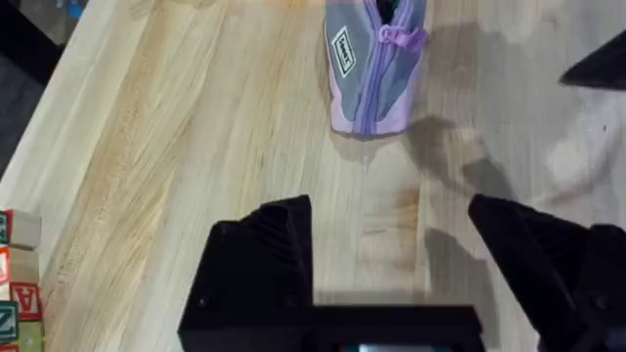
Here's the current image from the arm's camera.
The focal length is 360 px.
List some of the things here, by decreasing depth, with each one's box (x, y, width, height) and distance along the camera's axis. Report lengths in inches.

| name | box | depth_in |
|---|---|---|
| wooden alphabet block | [0, 210, 42, 39] | 12.3 |
| gray and purple pouch | [325, 0, 101, 135] | 10.4 |

